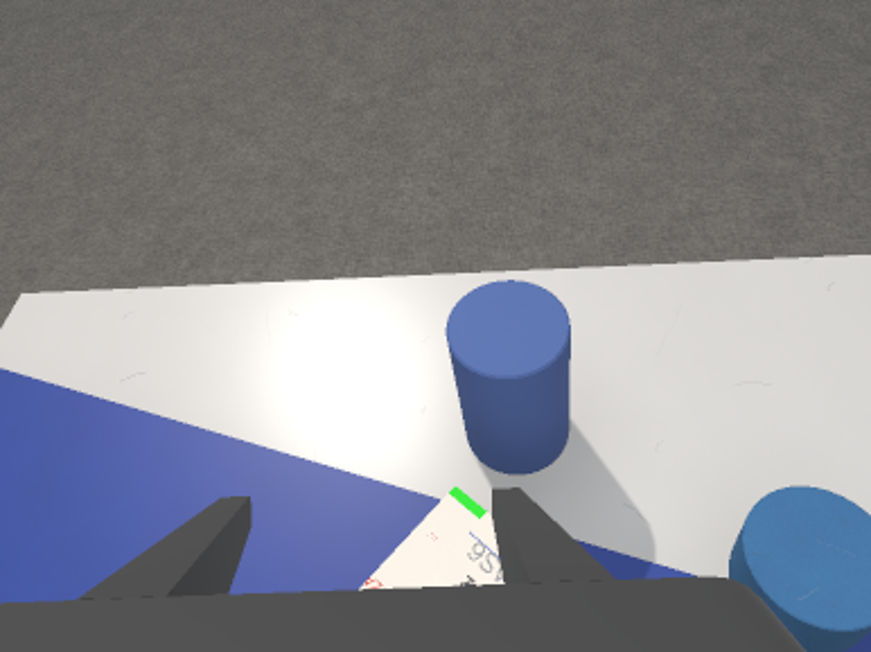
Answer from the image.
The range from the camera to the cylinder at column 513, row 373 is 8.6 inches.
Relative to the jaws and in their own frame, the cylinder at column 817, row 567 is 5.0 inches right, 1.6 inches down and 1.6 inches forward.
Pointing the fingers straight at the cylinder at column 513, row 373 calls for a shift of 1.6 inches right and 0.5 inches up.
Looking down the gripper's axis, the fingertips are behind the spot at column 468, row 355 by 2.8 inches.
